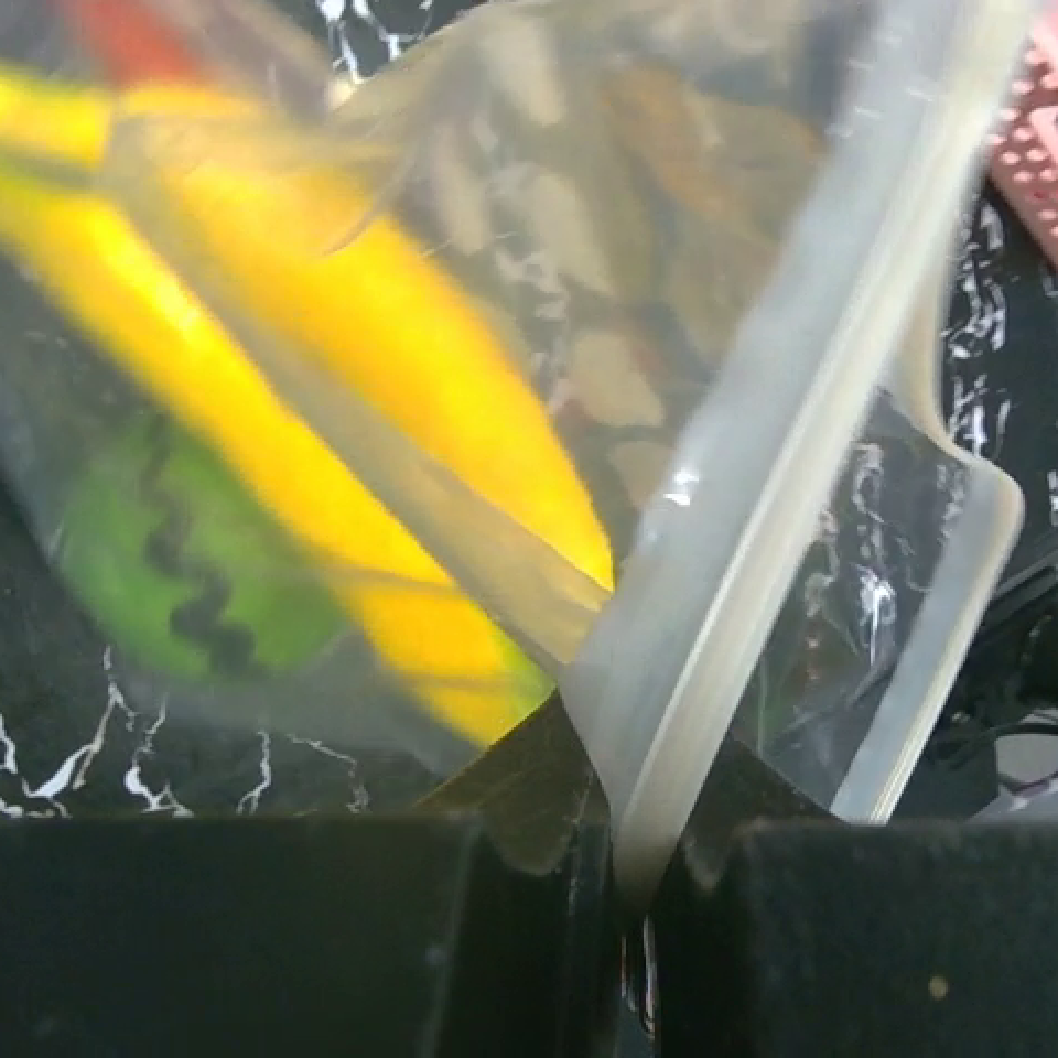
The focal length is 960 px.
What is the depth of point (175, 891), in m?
0.03
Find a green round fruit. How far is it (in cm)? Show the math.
Location: (212, 607)
Endpoints: (90, 461), (272, 673)
Apparent size = √((272 - 90)² + (673 - 461)²) = 279 px
Physical size ≈ 9.4 cm
Depth = focal length × physical size / apparent size = 960 × 9.4 / 279 = 32.3 cm
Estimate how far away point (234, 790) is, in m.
0.35
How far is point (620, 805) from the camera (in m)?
0.09
